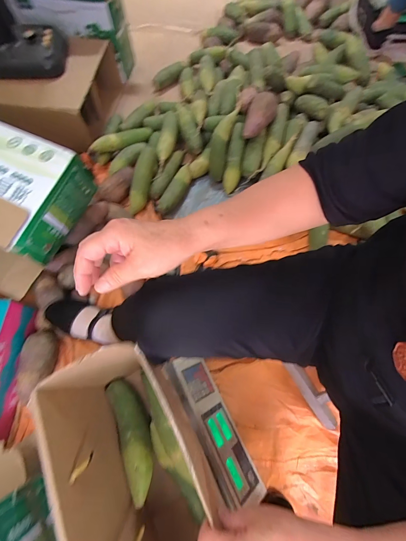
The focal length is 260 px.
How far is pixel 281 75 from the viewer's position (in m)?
0.894

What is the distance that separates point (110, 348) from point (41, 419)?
11.8 centimetres

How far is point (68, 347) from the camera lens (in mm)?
717

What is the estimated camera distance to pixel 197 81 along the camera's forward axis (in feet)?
3.700

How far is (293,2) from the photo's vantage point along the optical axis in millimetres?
1175

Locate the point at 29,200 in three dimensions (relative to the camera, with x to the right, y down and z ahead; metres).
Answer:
(-0.378, -0.152, 0.572)

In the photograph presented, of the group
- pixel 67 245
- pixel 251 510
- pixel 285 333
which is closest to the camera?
pixel 251 510

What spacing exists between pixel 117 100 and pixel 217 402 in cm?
122.6

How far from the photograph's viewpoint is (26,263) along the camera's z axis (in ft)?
2.114

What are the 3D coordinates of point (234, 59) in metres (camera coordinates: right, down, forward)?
(0.123, -0.821, 1.022)

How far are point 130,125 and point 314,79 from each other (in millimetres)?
655

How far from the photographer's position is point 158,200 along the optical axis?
87.1cm

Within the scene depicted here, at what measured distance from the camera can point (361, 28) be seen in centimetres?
118.1

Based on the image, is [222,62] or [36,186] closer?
[36,186]

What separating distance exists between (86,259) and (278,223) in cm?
21.7

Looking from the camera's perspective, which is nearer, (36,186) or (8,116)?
(36,186)

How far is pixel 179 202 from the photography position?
887 mm

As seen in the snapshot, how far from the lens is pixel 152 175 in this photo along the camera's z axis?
34.28 inches

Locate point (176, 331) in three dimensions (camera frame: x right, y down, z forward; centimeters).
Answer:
(-3.5, 7.8, 33.8)

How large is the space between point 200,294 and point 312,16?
1524mm

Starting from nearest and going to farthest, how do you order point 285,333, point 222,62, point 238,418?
point 285,333 < point 238,418 < point 222,62

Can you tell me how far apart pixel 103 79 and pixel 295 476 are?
140.5cm

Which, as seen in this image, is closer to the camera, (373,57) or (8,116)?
(8,116)
